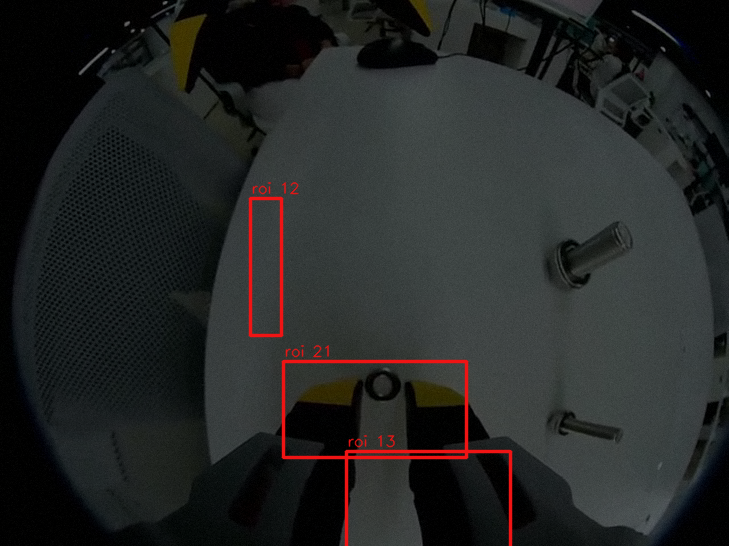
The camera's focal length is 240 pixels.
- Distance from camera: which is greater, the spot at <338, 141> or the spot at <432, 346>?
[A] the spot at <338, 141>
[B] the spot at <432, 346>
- A
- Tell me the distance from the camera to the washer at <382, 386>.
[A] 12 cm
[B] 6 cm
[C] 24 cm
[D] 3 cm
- A
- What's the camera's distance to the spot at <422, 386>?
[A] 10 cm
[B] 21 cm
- A
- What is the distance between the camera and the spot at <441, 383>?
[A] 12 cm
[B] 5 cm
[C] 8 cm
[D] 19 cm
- A
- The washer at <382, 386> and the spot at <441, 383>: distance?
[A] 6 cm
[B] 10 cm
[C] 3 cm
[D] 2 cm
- C
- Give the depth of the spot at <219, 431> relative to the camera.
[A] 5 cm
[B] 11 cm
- B
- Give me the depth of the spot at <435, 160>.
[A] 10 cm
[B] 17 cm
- B
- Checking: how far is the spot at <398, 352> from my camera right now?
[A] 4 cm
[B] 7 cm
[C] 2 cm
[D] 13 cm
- D
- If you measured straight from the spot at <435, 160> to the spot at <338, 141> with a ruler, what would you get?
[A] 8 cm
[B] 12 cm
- A
